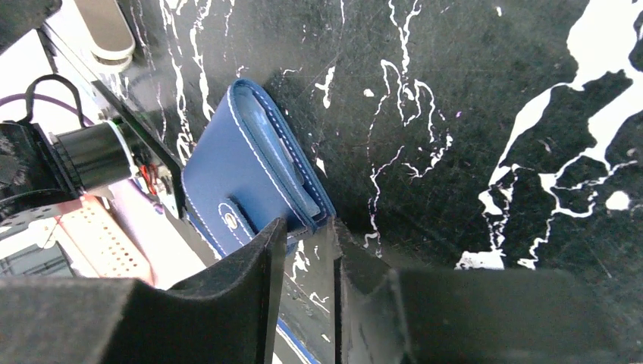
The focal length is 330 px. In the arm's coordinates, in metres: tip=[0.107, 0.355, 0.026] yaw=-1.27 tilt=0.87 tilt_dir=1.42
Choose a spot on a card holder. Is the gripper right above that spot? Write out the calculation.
Card holder: at (251, 181)
Going straight down, the gripper lands at: (304, 224)
Offset right in the picture ~ -0.024 m
Offset up in the picture ~ 0.016 m
Picture right, in the arm's axes = (cos(yaw), sin(yaw)) = (cos(-1.27), sin(-1.27)) = (0.296, -0.955)
Picture up, in the arm's axes = (-sin(yaw), cos(yaw)) = (0.955, 0.296)
Move = offset right * picture right + offset up * picture up = -0.024 * (0.296, -0.955) + 0.016 * (0.955, 0.296) = (0.008, 0.028) m
New position = tip + move = (0.107, 0.355) + (0.008, 0.028) = (0.115, 0.383) m
Length of the move = sqrt(0.008**2 + 0.028**2) = 0.029 m
Lined up (within 0.02 m)? 0.029 >= 0.02, so no
